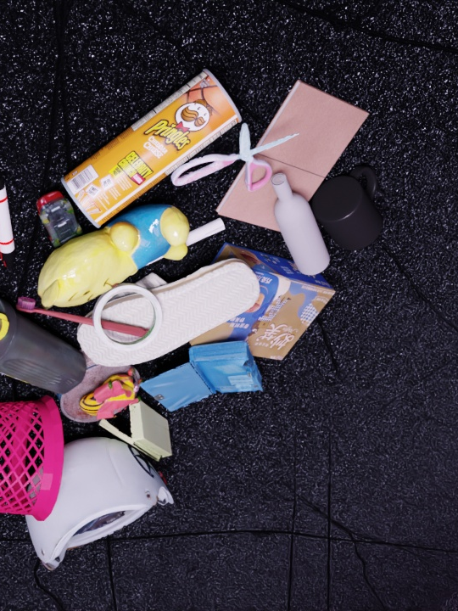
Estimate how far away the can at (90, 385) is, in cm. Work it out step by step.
Edges: (61, 412), (131, 367)
Actual size ≈ 12.8 cm
Apparent size = √((131 − 61)² + (412 − 367)²) = 83 px
Focal length ≈ 780 px
Distance = focal length × actual size / apparent size = 780 × 12.8 / 83 = 120.3 cm
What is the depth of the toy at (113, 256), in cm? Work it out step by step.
Edges: (38, 288), (187, 219)
Actual size ≈ 21.2 cm
Apparent size = √((187 − 38)² + (288 − 219)²) = 164 px
Distance = focal length × actual size / apparent size = 780 × 21.2 / 164 = 100.8 cm
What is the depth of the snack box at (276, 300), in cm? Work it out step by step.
Edges: (214, 259), (333, 295)
Actual size ≈ 19.5 cm
Apparent size = √((333 − 214)² + (295 − 259)²) = 124 px
Distance = focal length × actual size / apparent size = 780 × 19.5 / 124 = 122.7 cm
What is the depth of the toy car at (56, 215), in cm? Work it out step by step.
Edges: (46, 193), (69, 239)
Actual size ≈ 6.4 cm
Apparent size = √((69 − 46)² + (239 − 193)²) = 51 px
Distance = focal length × actual size / apparent size = 780 × 6.4 / 51 = 97.9 cm
